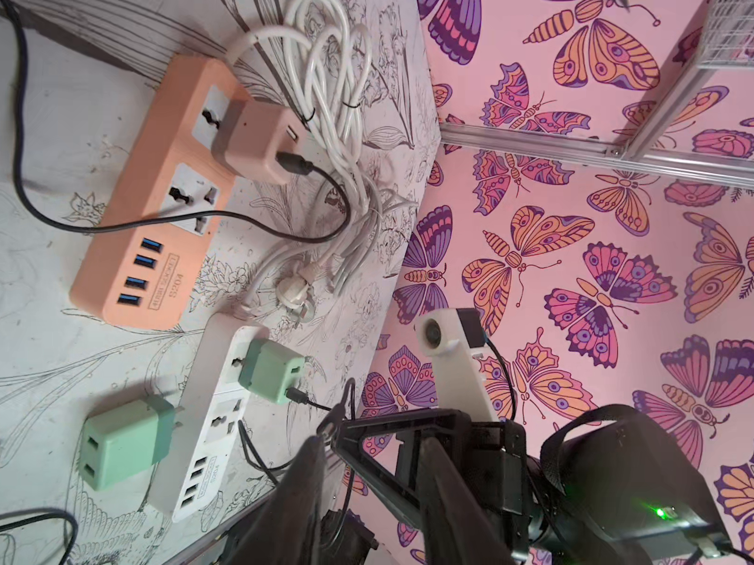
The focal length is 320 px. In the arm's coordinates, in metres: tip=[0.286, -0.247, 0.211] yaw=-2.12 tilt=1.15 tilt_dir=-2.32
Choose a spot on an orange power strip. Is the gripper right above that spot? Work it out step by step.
Orange power strip: pixel (140, 269)
Spot straight below the gripper: (25, 280)
Offset right in the picture ≈ 0.037 m
Offset up in the picture ≈ -0.008 m, after correcting for the viewing angle (in raw pixels, the point is above the landing spot)
Picture right, in the arm's axes = (cos(yaw), sin(yaw)) = (cos(-2.12), sin(-2.12)) = (-0.522, -0.853)
Picture up, in the arm's axes = (-sin(yaw), cos(yaw)) = (0.853, -0.522)
Move = offset right · picture right + offset up · picture up = 0.037 · (-0.522, -0.853) + (-0.008) · (0.853, -0.522) = (-0.026, -0.027) m
Target = tip + move = (0.286, -0.247) + (-0.026, -0.027) = (0.260, -0.274) m
Distance to move = √((-0.026)² + (-0.027)²) = 0.037 m
Lined up (within 0.02 m)? 0.037 ≥ 0.02, so no
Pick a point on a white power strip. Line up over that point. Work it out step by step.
White power strip: pixel (190, 472)
Spot straight below the gripper: (25, 280)
Offset right in the picture ≈ 0.000 m
Offset up in the picture ≈ -0.175 m
Picture right, in the arm's axes = (cos(yaw), sin(yaw)) = (cos(-2.12), sin(-2.12)) = (-0.522, -0.853)
Picture up, in the arm's axes = (-sin(yaw), cos(yaw)) = (0.853, -0.522)
Move = offset right · picture right + offset up · picture up = 0.000 · (-0.522, -0.853) + (-0.175) · (0.853, -0.522) = (-0.149, 0.091) m
Target = tip + move = (0.286, -0.247) + (-0.149, 0.091) = (0.137, -0.156) m
Distance to move = √((-0.149)² + 0.091²) = 0.175 m
Lined up before moving (within 0.02 m)? 0.175 ≥ 0.02, so no
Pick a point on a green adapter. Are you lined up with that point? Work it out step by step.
Green adapter: pixel (127, 434)
Spot straight below the gripper: (25, 280)
Offset right in the picture ≈ -0.012 m, after correcting for the viewing angle (in raw pixels, the point is right of the landing spot)
Offset up in the picture ≈ -0.100 m
Picture right, in the arm's axes = (cos(yaw), sin(yaw)) = (cos(-2.12), sin(-2.12)) = (-0.522, -0.853)
Picture up, in the arm's axes = (-sin(yaw), cos(yaw)) = (0.853, -0.522)
Move = offset right · picture right + offset up · picture up = -0.012 · (-0.522, -0.853) + (-0.100) · (0.853, -0.522) = (-0.079, 0.062) m
Target = tip + move = (0.286, -0.247) + (-0.079, 0.062) = (0.207, -0.185) m
Distance to move = √((-0.079)² + 0.062²) = 0.100 m
Lined up (within 0.02 m)? 0.100 ≥ 0.02, so no
